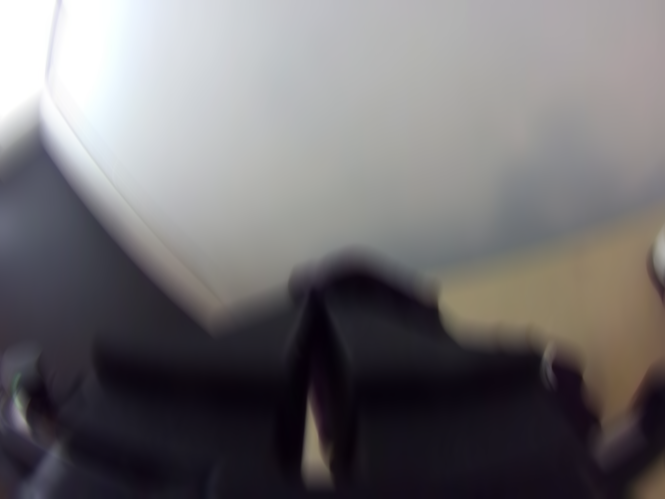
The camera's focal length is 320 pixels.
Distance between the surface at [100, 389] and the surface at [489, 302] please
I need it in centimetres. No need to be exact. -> 50 centimetres.
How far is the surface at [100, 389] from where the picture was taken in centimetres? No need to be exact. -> 4 centimetres.
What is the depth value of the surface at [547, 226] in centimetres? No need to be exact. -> 52 centimetres.
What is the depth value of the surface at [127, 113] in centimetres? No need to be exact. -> 74 centimetres.
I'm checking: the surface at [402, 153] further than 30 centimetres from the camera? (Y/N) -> Y.
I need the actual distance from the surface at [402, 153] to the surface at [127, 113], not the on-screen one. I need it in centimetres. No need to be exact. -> 80 centimetres.
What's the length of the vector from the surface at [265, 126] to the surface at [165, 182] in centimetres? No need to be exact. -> 50 centimetres.
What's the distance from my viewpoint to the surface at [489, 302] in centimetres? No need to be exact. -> 45 centimetres.
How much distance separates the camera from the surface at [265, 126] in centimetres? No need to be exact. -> 61 centimetres.
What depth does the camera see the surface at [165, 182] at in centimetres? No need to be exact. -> 91 centimetres.
